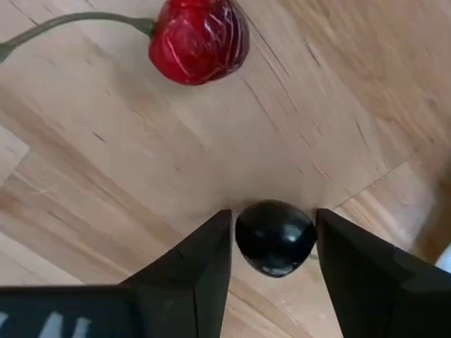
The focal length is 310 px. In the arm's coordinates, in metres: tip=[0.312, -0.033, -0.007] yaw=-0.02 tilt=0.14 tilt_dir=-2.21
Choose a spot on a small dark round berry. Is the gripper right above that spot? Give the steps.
Small dark round berry: at (273, 237)
Going straight down, the gripper lands at: (279, 221)
Error right in the picture ≈ -0.002 m
Error up in the picture ≈ 0.004 m
Picture right, in the arm's axes = (cos(yaw), sin(yaw)) = (cos(-0.02), sin(-0.02)) = (1.000, -0.020)
Picture up, in the arm's axes = (-sin(yaw), cos(yaw)) = (0.020, 1.000)
Move = error right × picture right + error up × picture up = -0.002 × (1.000, -0.020) + 0.004 × (0.020, 1.000) = (-0.002, 0.004) m
New position = tip + move = (0.312, -0.033) + (-0.002, 0.004) = (0.310, -0.029) m
Distance to move = √((-0.002)² + 0.004²) = 0.004 m
Lined up (within 0.02 m)? 0.004 < 0.02, so yes
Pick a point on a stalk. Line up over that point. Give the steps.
Stalk: at (141, 24)
Going straight down, the gripper lands at: (279, 221)
Error right in the picture ≈ -0.039 m
Error up in the picture ≈ 0.063 m
Picture right, in the arm's axes = (cos(yaw), sin(yaw)) = (cos(-0.02), sin(-0.02)) = (1.000, -0.020)
Picture up, in the arm's axes = (-sin(yaw), cos(yaw)) = (0.020, 1.000)
Move = error right × picture right + error up × picture up = -0.039 × (1.000, -0.020) + 0.063 × (0.020, 1.000) = (-0.038, 0.064) m
New position = tip + move = (0.312, -0.033) + (-0.038, 0.064) = (0.274, 0.031) m
Distance to move = √((-0.038)² + 0.064²) = 0.074 m
Lined up already (within 0.02 m)? 0.074 ≥ 0.02, so no
